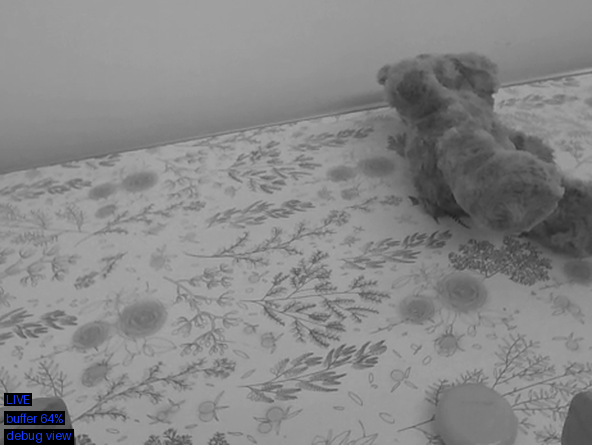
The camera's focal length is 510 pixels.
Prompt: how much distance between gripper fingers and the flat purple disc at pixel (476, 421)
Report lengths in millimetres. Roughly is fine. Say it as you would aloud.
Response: Two hundred fifty-three millimetres

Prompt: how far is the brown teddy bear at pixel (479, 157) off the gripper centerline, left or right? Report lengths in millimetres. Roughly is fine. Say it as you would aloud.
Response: Right one hundred twenty-nine millimetres

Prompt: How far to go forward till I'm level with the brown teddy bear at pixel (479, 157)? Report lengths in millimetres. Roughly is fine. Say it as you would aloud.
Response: Three hundred twelve millimetres

